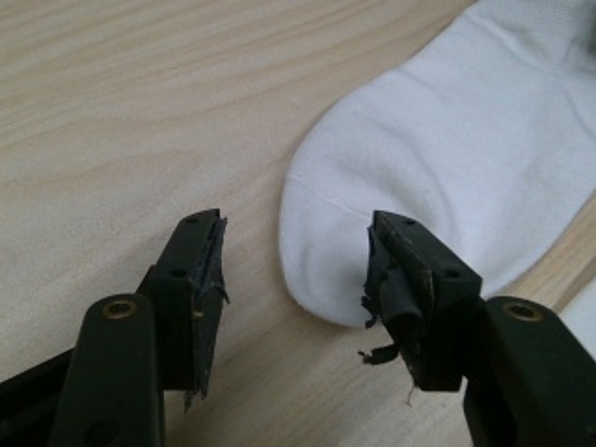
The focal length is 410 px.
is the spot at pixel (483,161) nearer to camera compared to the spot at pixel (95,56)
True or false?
false
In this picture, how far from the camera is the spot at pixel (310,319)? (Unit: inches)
approximately 4.4in
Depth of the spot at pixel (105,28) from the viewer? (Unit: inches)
approximately 5.3in
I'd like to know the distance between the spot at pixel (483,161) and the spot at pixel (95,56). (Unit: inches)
approximately 5.5in
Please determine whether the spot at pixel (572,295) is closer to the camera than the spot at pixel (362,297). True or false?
false
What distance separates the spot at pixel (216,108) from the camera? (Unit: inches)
approximately 5.3in
